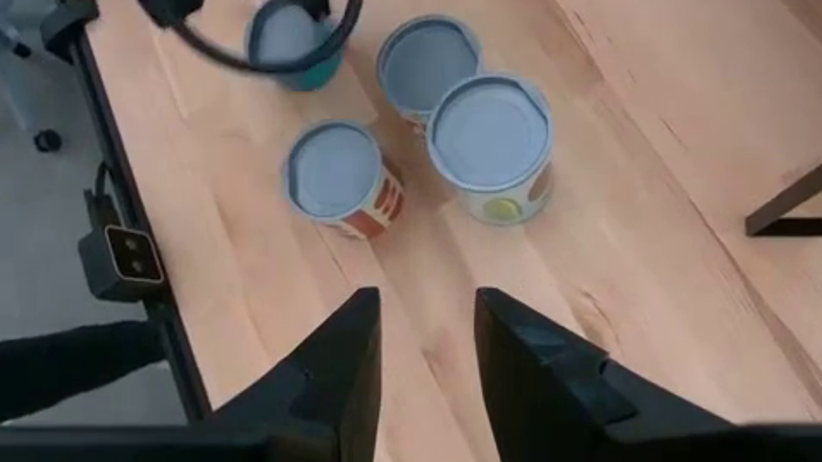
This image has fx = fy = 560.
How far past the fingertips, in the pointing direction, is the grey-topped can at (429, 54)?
25.5 centimeters
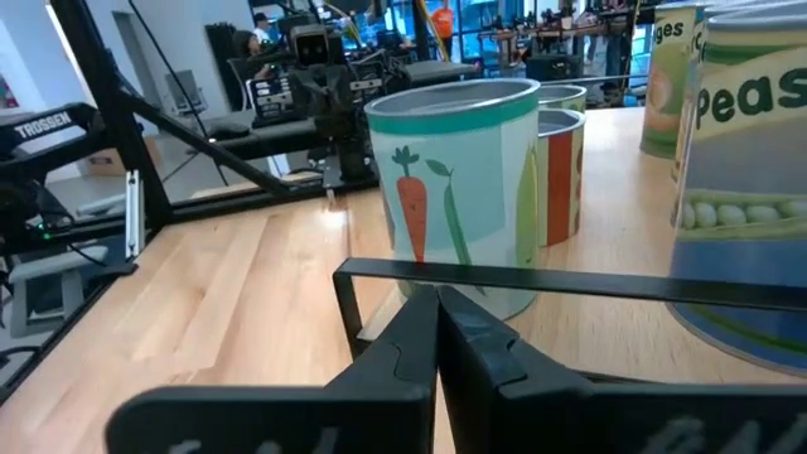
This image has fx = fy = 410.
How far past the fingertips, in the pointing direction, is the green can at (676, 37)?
19.6 centimeters
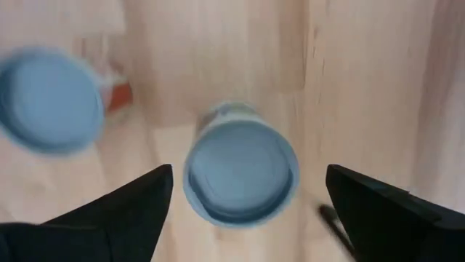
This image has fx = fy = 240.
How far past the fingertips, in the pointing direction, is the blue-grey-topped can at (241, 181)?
2.2 centimeters
